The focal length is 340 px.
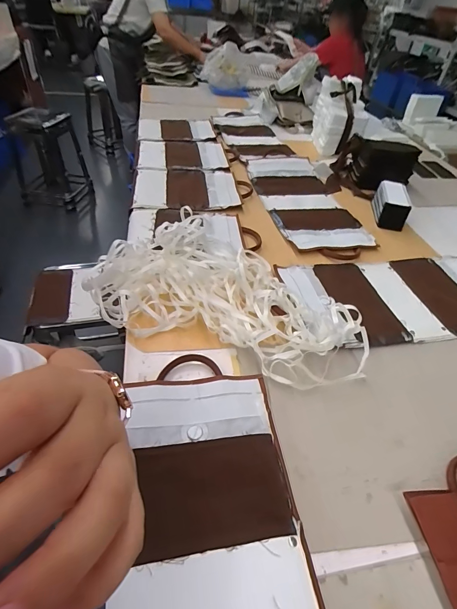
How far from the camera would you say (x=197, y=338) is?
60.2 cm

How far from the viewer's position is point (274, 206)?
1001 mm

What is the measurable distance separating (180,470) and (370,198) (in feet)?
3.343

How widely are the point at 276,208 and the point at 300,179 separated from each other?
0.226m

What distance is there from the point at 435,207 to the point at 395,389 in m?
0.775

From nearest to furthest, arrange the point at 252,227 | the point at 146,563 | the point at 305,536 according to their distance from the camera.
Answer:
the point at 146,563
the point at 305,536
the point at 252,227

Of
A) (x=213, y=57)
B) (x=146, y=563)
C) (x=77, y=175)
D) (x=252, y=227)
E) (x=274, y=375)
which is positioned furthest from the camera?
(x=77, y=175)

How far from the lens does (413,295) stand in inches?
30.14

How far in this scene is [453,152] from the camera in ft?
5.414

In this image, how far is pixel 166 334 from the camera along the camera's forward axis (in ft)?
1.977

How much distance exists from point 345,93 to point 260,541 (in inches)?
57.00

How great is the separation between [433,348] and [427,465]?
24.5 centimetres

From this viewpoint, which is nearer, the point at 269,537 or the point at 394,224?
the point at 269,537

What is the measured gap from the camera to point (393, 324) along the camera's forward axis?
0.673m

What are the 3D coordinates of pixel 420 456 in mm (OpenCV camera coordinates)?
(278, 220, 487)

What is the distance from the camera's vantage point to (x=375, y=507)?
1.421 feet

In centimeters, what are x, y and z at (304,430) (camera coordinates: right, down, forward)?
(11.2, 18.6, 49.5)

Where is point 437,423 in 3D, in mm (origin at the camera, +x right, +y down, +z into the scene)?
(327, 186, 525)

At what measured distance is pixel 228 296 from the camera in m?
0.643

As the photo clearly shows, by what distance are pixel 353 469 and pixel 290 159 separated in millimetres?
1043

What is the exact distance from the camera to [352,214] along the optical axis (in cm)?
101.0

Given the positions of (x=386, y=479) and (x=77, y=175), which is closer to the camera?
(x=386, y=479)

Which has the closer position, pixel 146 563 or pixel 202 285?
pixel 146 563
